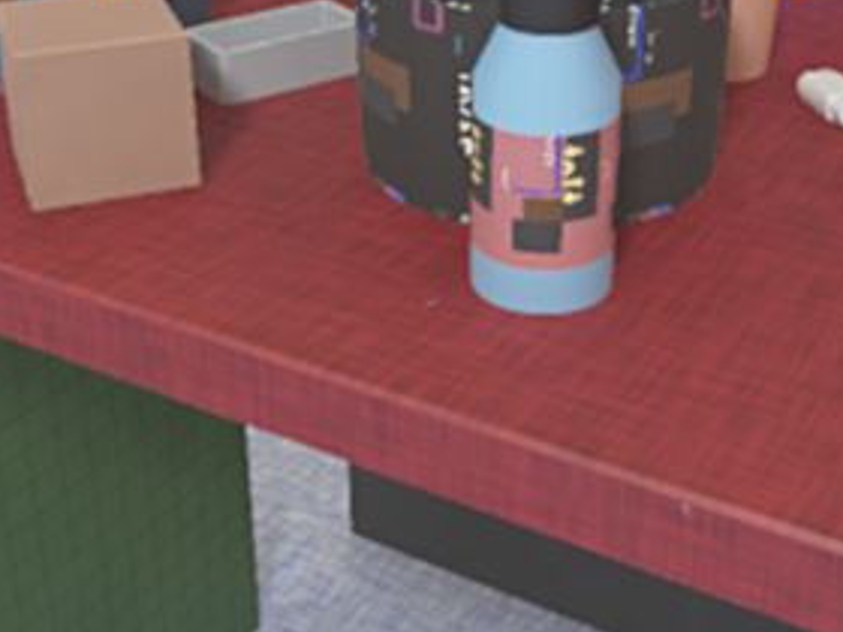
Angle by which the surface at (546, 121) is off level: 90°
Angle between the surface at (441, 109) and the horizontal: 89°
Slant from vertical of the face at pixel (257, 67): 0°
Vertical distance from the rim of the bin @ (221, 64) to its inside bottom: 1.9 centimetres
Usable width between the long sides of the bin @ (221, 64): 3.1 centimetres
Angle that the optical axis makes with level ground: 30°
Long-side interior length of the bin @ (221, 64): 6.6 centimetres
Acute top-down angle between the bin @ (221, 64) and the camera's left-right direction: 34°
